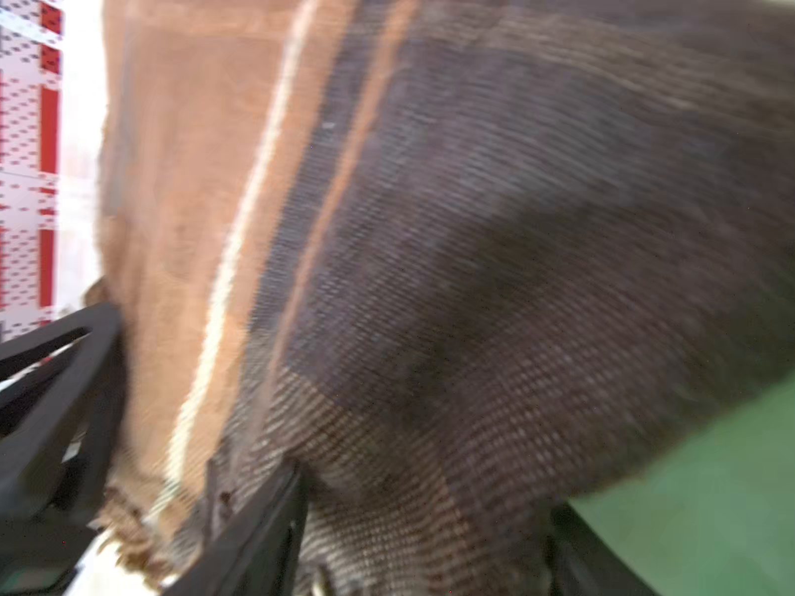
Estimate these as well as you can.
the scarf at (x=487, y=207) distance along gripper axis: 1.0 cm
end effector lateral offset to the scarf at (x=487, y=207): right 1.9 cm
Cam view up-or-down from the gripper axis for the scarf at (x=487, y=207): up
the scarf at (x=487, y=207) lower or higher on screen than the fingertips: higher
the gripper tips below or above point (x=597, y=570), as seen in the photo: above
